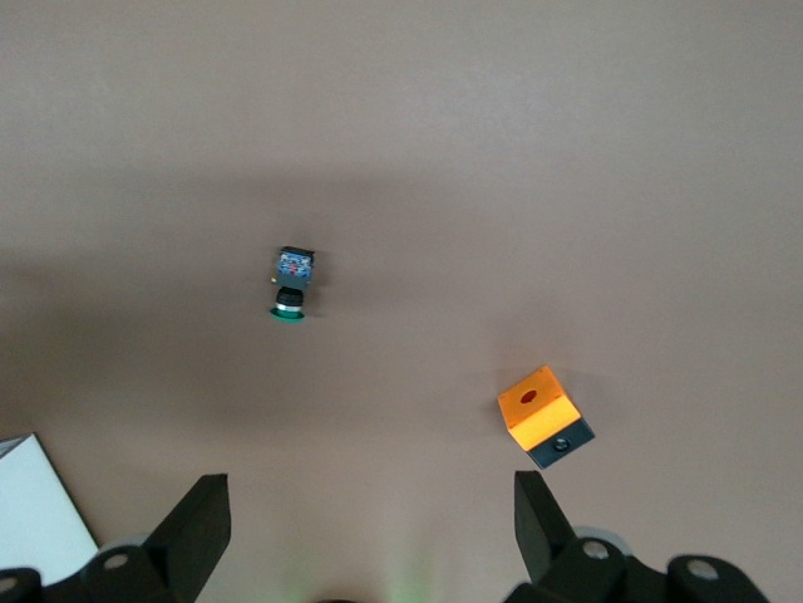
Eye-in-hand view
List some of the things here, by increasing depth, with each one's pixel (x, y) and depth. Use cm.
- orange and black block: [537, 411]; 51.5 cm
- small blue electronic component: [294, 265]; 51.8 cm
- white box: [42, 529]; 59.5 cm

